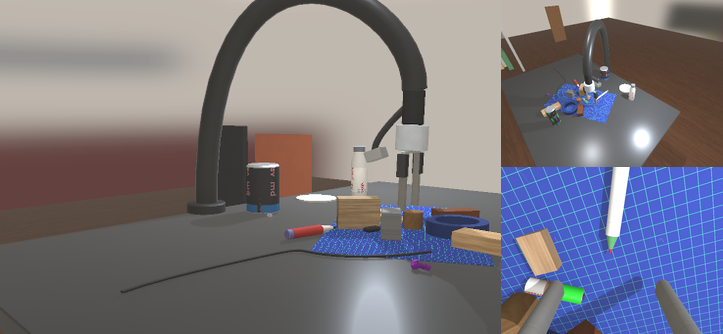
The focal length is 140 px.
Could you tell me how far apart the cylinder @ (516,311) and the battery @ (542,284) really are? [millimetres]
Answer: The segment joining the cylinder @ (516,311) and the battery @ (542,284) has a length of 30 millimetres.
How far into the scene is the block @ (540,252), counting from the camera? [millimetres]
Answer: The estimated depth of the block @ (540,252) from the camera is 113 millimetres.
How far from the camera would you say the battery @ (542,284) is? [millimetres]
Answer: The estimated depth of the battery @ (542,284) from the camera is 126 millimetres.
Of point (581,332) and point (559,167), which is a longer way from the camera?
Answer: Looking at point (581,332) and point (559,167), the one further back is point (581,332).
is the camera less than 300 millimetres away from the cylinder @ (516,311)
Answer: Yes.
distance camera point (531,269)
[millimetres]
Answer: Point (531,269) has a depth from the camera of 132 millimetres.
